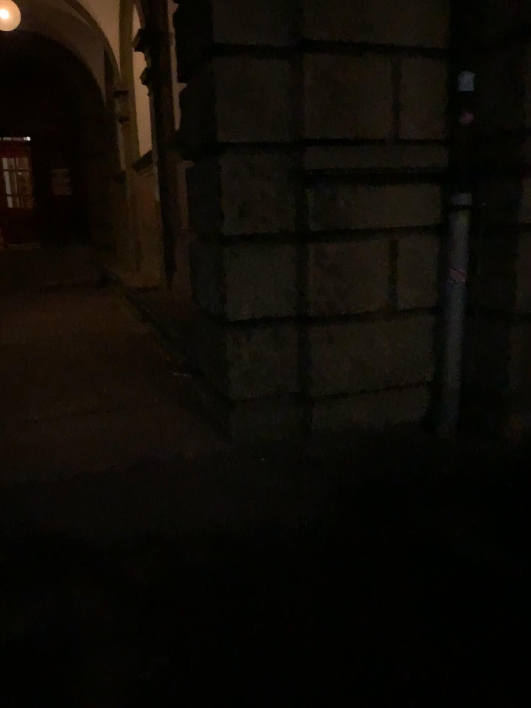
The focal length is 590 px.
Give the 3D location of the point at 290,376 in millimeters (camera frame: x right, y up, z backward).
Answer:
(163, -187, -3697)

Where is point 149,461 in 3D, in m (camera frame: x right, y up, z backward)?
(-0.69, -0.69, -3.54)

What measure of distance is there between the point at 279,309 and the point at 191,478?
1126 mm

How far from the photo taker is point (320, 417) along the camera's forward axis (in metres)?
3.76

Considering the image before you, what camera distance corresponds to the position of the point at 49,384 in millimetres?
4875

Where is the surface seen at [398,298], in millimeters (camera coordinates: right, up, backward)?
(841, 298, -3709)

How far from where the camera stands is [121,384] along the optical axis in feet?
16.1

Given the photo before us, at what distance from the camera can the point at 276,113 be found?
338 centimetres

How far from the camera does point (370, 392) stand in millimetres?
3811

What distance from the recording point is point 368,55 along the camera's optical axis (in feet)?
10.9

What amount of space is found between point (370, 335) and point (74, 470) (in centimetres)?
197

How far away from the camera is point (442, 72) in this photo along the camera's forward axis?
3.46m

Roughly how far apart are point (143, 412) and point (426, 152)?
8.55 feet

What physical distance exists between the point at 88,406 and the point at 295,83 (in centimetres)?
268

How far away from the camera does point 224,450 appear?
364 cm

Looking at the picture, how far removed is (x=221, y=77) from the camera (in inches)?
128
